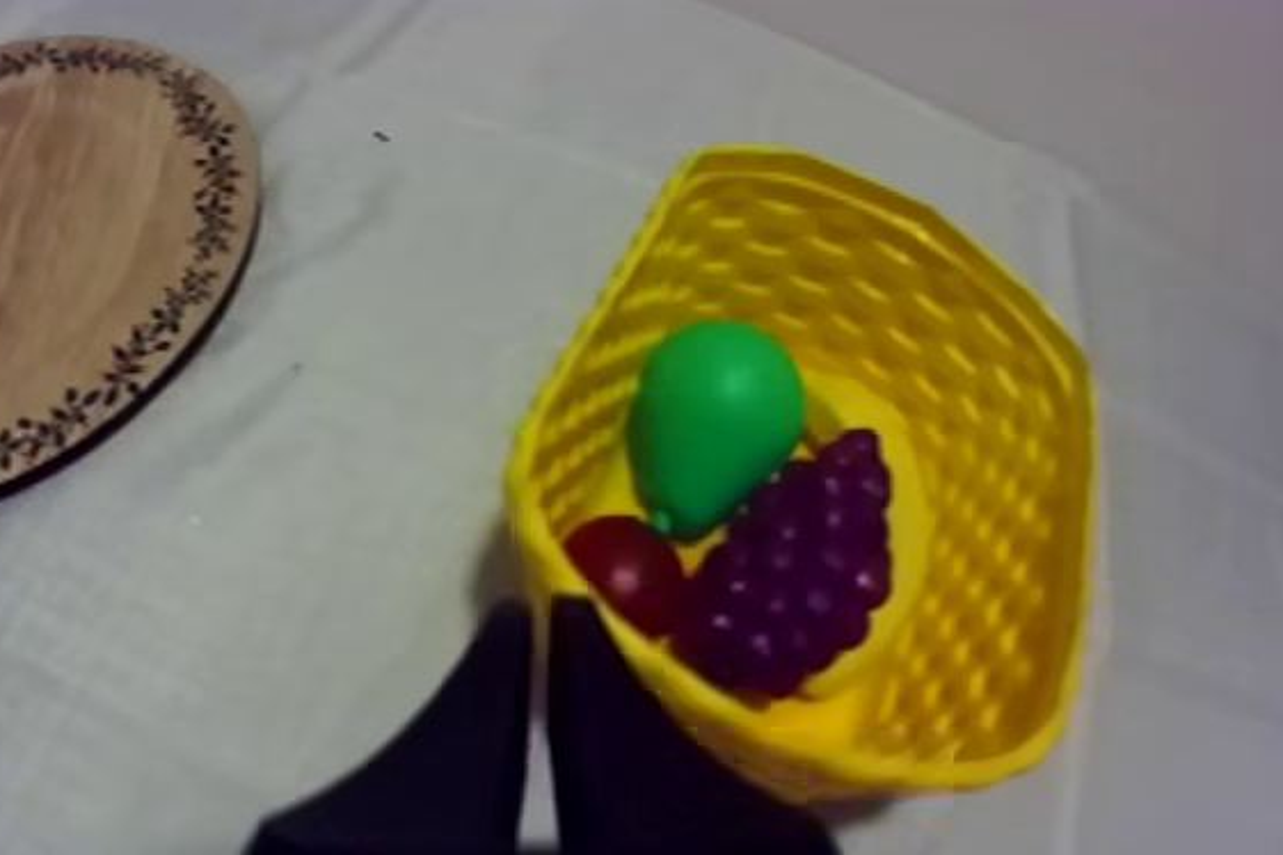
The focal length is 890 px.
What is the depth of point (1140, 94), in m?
0.496
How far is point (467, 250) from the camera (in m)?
0.394
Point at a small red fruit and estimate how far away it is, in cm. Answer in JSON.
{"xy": [625, 568], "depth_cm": 28.5}
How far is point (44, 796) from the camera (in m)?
0.234
